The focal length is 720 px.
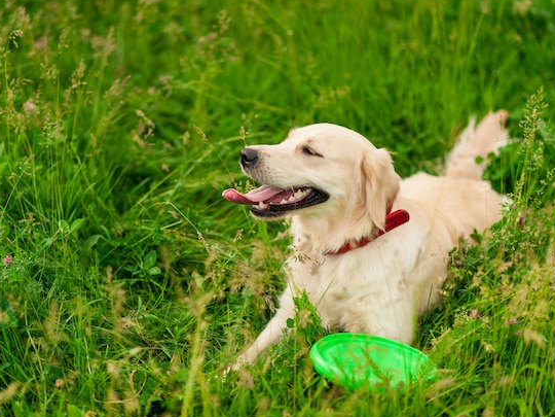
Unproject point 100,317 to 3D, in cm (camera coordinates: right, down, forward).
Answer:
(-71, 43, 284)

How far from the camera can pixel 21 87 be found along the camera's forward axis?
397cm

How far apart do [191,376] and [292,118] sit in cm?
243

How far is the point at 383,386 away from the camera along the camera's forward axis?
7.47ft

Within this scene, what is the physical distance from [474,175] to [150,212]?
173 centimetres

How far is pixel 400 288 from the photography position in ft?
9.53

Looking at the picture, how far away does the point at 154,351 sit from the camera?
2.87 metres

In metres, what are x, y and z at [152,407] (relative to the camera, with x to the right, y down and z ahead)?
(-0.43, 0.68, 2.46)

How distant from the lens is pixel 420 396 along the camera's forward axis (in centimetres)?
230

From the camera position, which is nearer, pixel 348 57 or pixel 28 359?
pixel 28 359

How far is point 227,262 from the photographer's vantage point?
321cm

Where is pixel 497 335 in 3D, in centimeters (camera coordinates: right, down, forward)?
(80, 46, 261)

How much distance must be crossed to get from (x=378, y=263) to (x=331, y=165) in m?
0.44

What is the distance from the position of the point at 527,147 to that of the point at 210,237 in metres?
1.51

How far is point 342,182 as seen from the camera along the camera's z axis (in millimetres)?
2867

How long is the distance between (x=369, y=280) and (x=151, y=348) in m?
0.91

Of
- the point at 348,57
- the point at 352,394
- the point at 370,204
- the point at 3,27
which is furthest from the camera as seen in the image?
the point at 348,57

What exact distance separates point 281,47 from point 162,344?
220cm

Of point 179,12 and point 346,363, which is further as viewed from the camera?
point 179,12

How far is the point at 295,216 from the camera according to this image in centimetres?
311

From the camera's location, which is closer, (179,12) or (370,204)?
(370,204)

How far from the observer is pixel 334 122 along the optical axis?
420 cm

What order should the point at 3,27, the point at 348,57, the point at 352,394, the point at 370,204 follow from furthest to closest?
1. the point at 348,57
2. the point at 3,27
3. the point at 370,204
4. the point at 352,394
